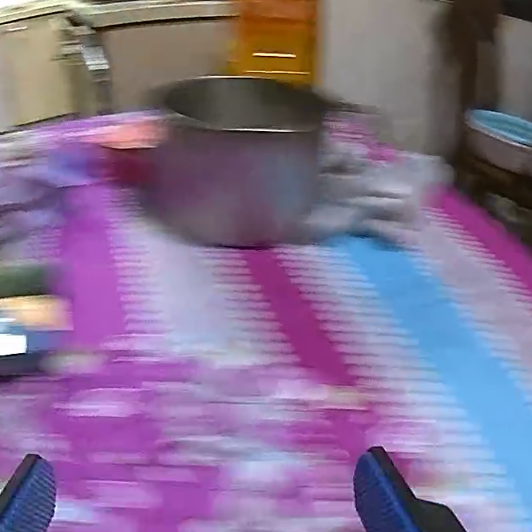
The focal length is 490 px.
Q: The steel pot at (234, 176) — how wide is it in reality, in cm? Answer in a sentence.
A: The steel pot at (234, 176) measures 10.9 centimeters across.
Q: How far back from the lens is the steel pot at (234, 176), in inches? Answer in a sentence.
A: From the viewpoint of this photo, the steel pot at (234, 176) is 11.4 inches away.
